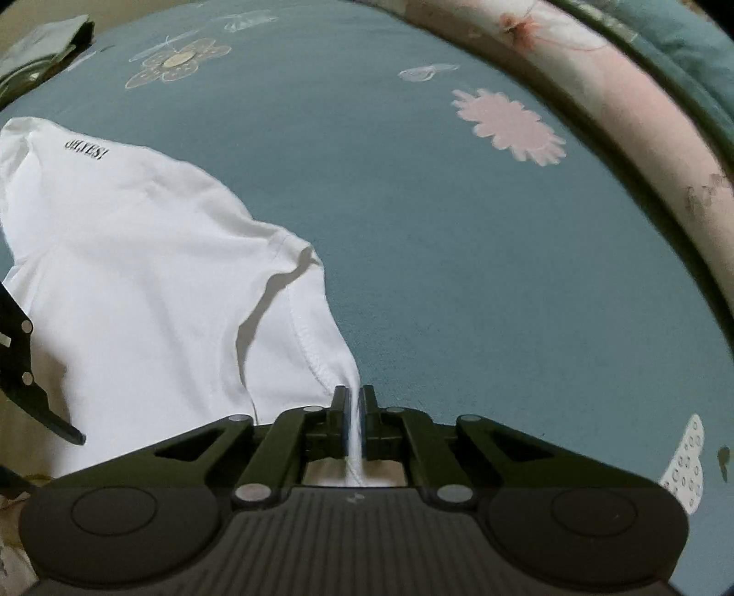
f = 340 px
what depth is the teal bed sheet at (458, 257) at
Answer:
about 21.1 centimetres
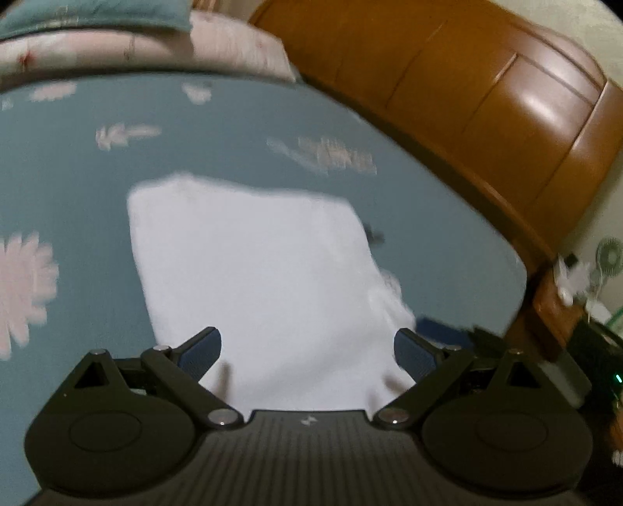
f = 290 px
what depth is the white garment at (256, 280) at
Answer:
about 26.4 centimetres
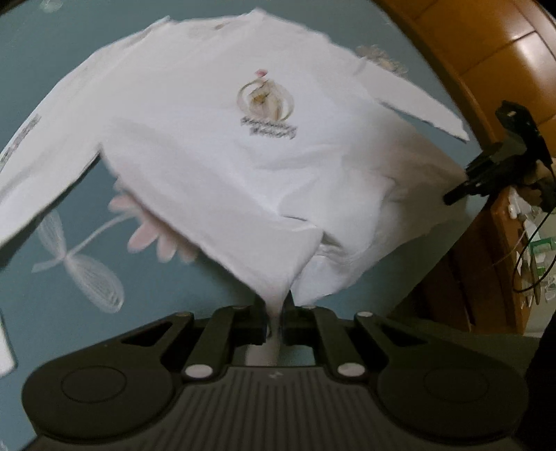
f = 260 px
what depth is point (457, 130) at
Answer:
about 45.8 centimetres
